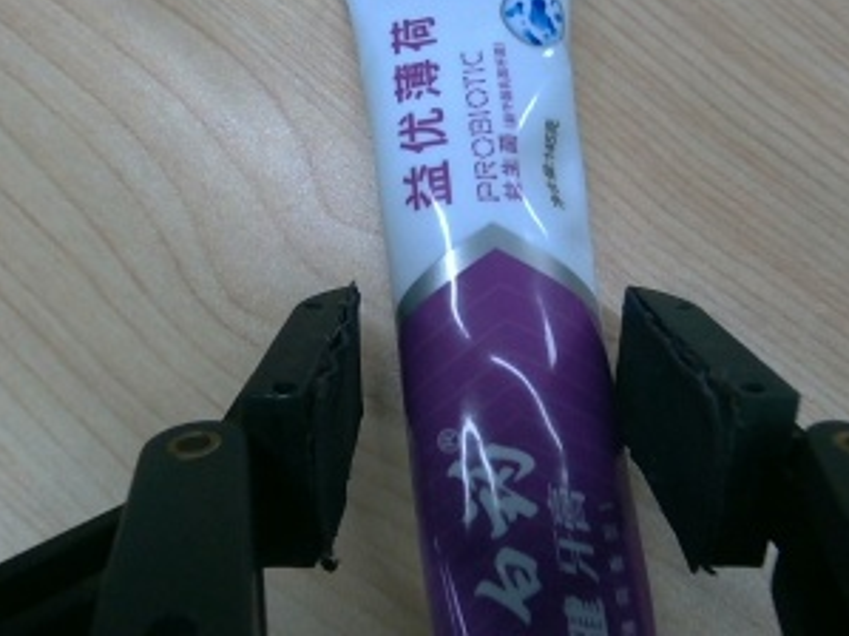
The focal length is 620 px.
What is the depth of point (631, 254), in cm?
11.8
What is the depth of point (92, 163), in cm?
12.4
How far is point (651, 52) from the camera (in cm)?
12.5
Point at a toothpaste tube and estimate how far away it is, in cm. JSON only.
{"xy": [535, 569], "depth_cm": 7.9}
